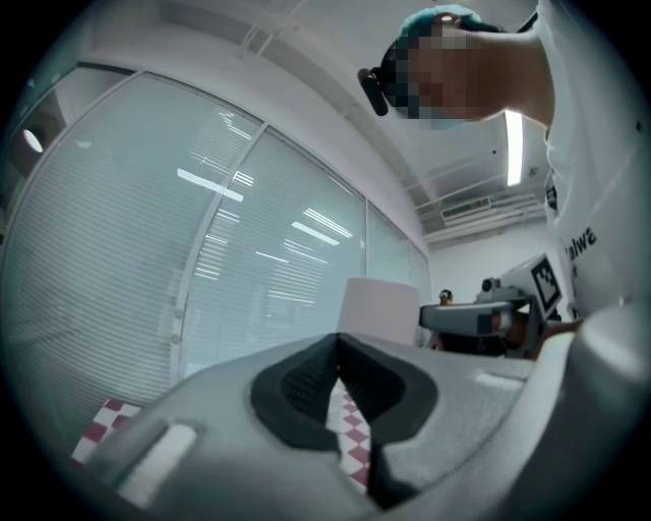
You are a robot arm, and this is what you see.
Taking depth into account, what's the distance between the spot at column 303, row 146 and the spot at column 330, row 162 in centimeters?
Answer: 28cm.
In this picture, how far from the camera is the spot at column 303, row 146 in centimeters?
Answer: 109cm.
Estimate how far from the lens the spot at column 290, row 152 is. (in centimeters)
Answer: 102cm.
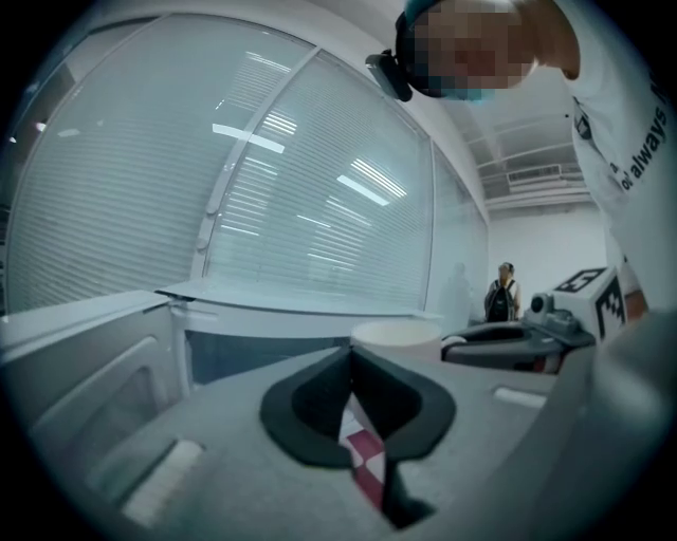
Taking depth into account, what's the distance between the spot at column 473, row 163 and the spot at column 306, row 281 in centimeters?
Answer: 345cm.
In this picture, how far from the camera is the spot at column 315, row 160 in centimeters?
Answer: 58cm.
Estimate how far from the lens the spot at column 424, row 154 is. (in centimeters)
Answer: 105cm.
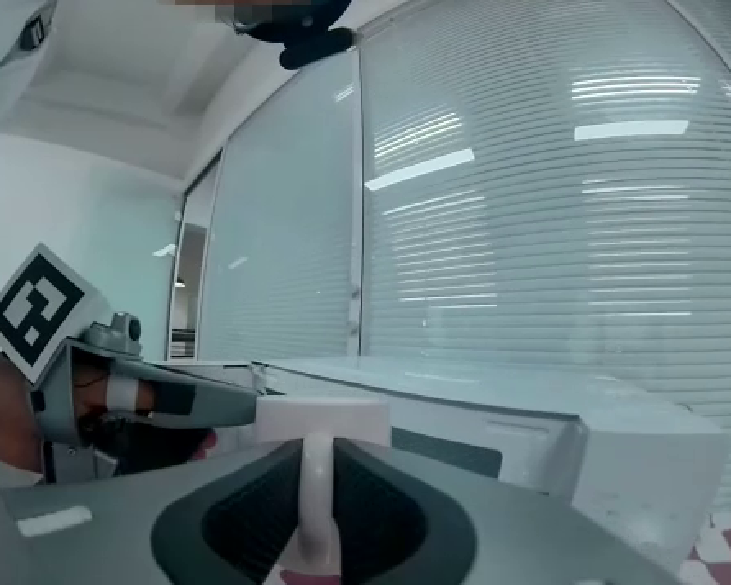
Taking depth into account, what's the distance between the cup at column 323, row 420 and the spot at column 110, row 235 in centimeters?
Answer: 275cm.
In this picture, how far from the camera is the cup at column 323, row 420 in centimeters?
Answer: 10cm.
Estimate how far from the lens the spot at column 130, row 284 is. (in centimeters)
Answer: 167cm.
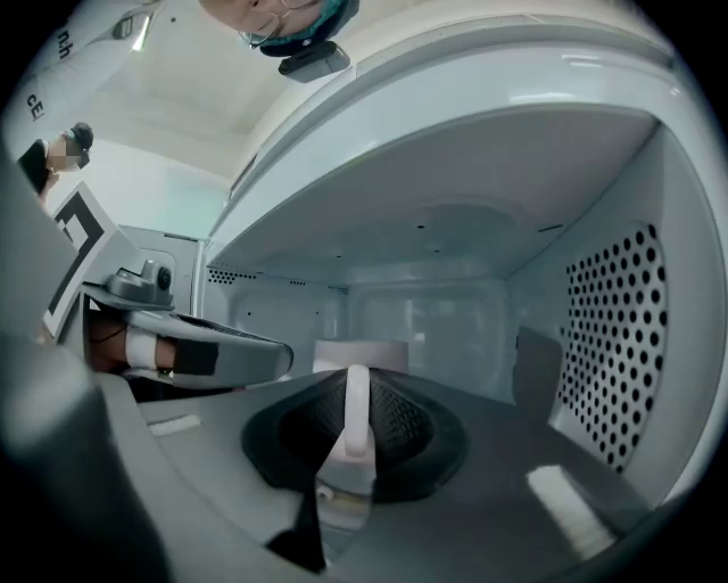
Taking depth into account, what's the distance between the spot at column 266, row 142 and the spot at column 229, row 179 in centimeters?
Answer: 108cm.
In this picture, how far from the camera is the spot at column 241, row 169 in centimeters?
Answer: 166cm.
Estimate how far from the lens the spot at column 229, row 179 is. (in centimeters)
Answer: 179cm.
